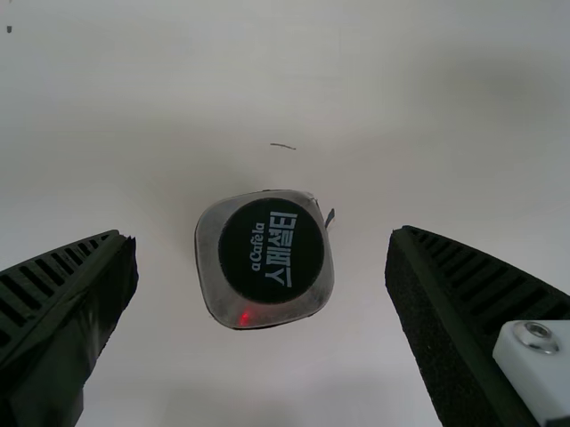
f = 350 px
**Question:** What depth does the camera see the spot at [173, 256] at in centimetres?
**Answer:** 27.7 cm

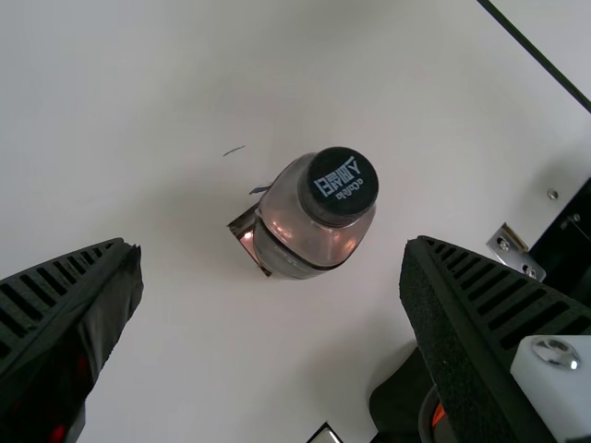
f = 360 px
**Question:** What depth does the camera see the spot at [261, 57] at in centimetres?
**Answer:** 38.4 cm

